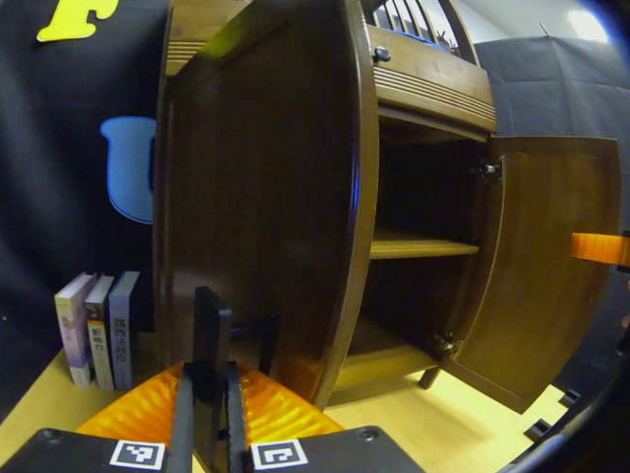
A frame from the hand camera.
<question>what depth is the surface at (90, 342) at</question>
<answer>approximately 45 centimeters</answer>
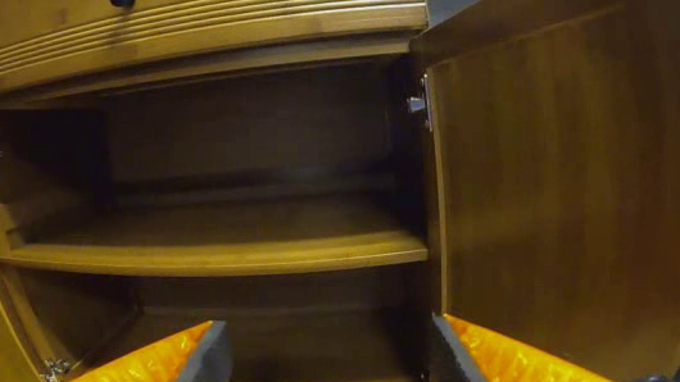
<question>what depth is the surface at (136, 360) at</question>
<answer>approximately 11 centimeters</answer>
